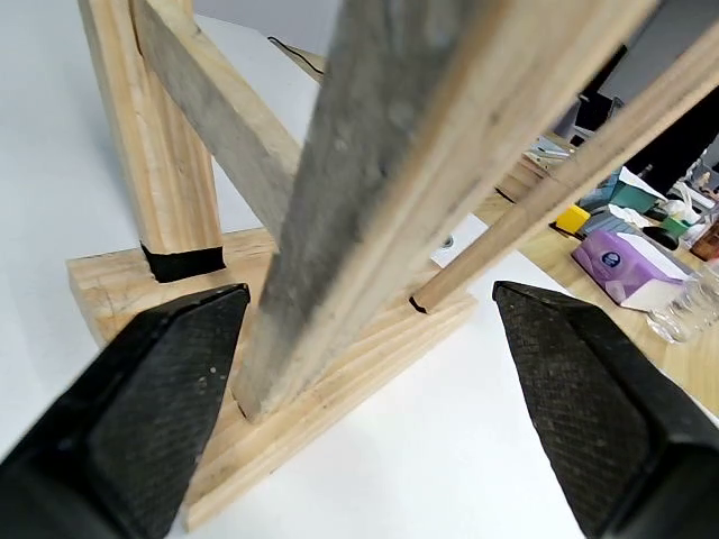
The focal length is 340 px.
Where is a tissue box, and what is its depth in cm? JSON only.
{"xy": [637, 275], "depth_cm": 47.6}
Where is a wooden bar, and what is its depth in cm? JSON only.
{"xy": [248, 140], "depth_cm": 9.1}
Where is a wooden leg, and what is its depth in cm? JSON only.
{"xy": [690, 79], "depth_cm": 12.3}
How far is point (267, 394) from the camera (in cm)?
11.7
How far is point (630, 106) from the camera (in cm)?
14.0
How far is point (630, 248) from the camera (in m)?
0.50
